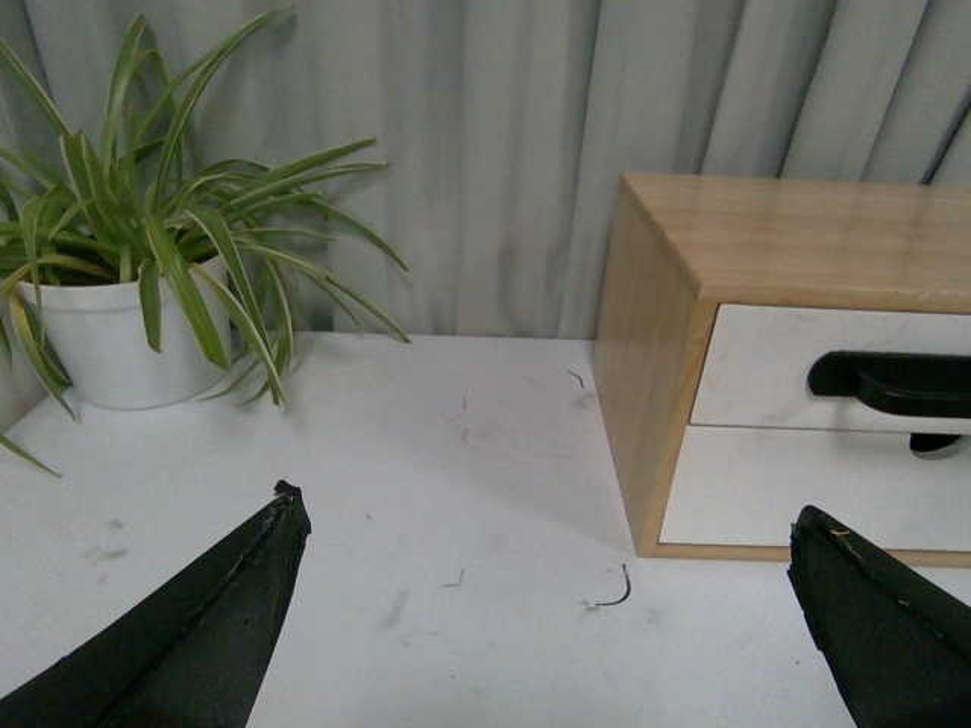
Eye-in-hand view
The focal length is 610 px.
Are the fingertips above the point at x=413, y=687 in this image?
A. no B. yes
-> B. yes
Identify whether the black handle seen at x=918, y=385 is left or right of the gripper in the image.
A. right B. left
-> A. right
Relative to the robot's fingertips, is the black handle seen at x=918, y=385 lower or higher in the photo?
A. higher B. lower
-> A. higher
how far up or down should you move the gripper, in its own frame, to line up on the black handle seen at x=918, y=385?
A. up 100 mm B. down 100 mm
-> B. down 100 mm
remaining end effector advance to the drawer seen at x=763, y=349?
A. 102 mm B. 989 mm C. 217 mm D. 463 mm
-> C. 217 mm
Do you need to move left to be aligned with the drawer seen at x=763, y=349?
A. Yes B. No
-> B. No
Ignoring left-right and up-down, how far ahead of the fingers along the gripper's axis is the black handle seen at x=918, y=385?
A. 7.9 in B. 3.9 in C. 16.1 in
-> A. 7.9 in
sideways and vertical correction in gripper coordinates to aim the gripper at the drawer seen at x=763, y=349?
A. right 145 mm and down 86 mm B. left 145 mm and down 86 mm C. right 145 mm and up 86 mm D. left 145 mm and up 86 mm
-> A. right 145 mm and down 86 mm
